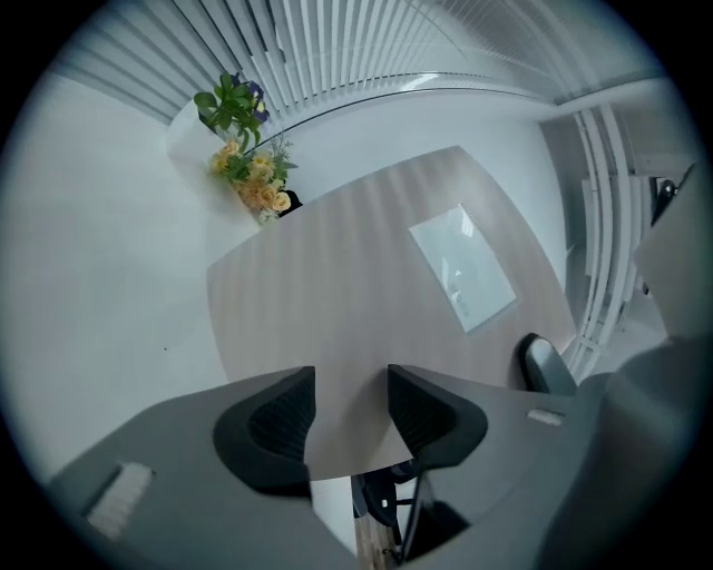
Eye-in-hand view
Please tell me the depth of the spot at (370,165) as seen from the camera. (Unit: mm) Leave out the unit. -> 612
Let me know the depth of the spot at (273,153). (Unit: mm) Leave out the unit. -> 261
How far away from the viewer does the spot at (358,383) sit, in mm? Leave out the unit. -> 97
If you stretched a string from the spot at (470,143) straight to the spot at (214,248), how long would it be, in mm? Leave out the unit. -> 1084
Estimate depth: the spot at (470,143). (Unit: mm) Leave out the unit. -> 602
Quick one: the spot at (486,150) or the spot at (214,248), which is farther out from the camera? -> spot at (486,150)
